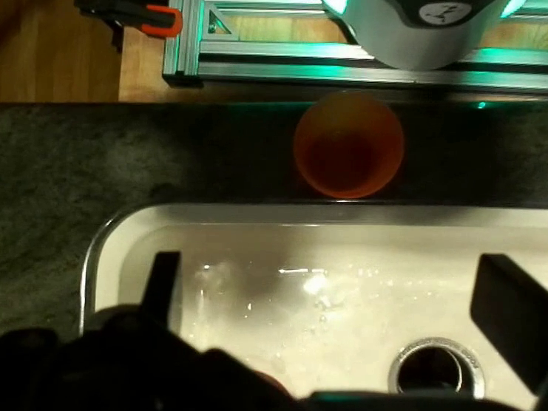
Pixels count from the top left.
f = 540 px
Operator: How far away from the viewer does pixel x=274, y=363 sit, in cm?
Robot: 68.2 centimetres
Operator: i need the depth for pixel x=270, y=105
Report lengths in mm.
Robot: 478 millimetres
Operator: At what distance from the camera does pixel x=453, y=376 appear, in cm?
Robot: 69.8 centimetres
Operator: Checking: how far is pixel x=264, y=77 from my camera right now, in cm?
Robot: 54.0 centimetres
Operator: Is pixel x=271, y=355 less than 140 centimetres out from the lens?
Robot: yes
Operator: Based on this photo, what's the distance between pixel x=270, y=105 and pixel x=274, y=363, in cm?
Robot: 35.2 centimetres
